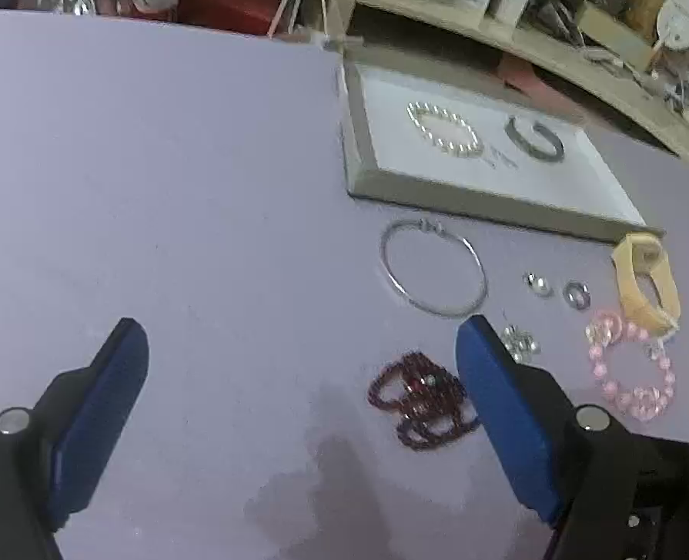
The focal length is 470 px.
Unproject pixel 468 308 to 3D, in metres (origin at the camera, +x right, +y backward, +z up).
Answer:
(0.072, -0.268, -0.018)

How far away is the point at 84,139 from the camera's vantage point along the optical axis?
0.881ft

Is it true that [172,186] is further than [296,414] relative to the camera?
Yes

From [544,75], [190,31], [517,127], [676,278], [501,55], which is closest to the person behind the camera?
[676,278]

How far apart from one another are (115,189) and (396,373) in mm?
187

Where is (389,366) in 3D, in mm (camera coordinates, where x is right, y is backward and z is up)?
(22, -227, -42)

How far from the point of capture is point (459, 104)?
441 mm

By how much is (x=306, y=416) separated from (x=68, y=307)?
12.1 centimetres

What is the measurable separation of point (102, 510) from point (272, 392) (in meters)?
0.091

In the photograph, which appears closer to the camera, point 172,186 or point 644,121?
point 172,186

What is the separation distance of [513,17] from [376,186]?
2.482 ft

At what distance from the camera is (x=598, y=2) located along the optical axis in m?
0.943

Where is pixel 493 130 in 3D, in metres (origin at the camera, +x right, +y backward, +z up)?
(0.147, -0.427, 0.140)

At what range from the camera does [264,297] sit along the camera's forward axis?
23.6 cm

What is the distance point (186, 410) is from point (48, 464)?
0.128 m

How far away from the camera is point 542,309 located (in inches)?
11.36

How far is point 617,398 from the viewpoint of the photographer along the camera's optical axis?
0.250m

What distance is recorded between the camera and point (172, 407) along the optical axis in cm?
18.6

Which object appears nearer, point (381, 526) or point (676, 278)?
point (381, 526)

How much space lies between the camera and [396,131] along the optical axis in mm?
375

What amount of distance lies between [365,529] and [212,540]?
0.060 meters

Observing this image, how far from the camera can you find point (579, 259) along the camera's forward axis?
1.095ft

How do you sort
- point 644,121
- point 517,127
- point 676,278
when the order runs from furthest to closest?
point 644,121
point 517,127
point 676,278
